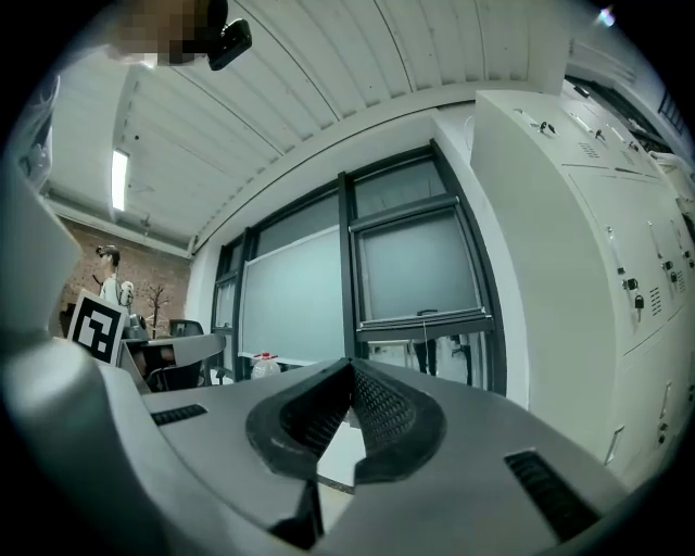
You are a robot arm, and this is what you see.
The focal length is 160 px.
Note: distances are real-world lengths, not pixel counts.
Q1. Work out how far point (231, 182) is from point (210, 329).
A1. Approximately 2.21 metres.

Q2. Locate a screen and estimate the distance from the camera (metres).
A2. (420, 267), 1.06 metres

Q3. Estimate the distance from the camera to point (421, 250).
A3. Approximately 1.08 metres.

